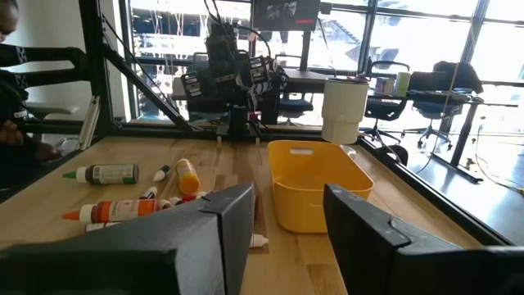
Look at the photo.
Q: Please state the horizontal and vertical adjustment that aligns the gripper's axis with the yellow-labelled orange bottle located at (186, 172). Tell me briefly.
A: Go 15.3 centimetres to the left and 14.9 centimetres down.
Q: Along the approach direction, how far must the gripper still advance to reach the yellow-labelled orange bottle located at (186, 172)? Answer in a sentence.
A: The approach depth from the fingertips to the yellow-labelled orange bottle located at (186, 172) is about 32.6 centimetres.
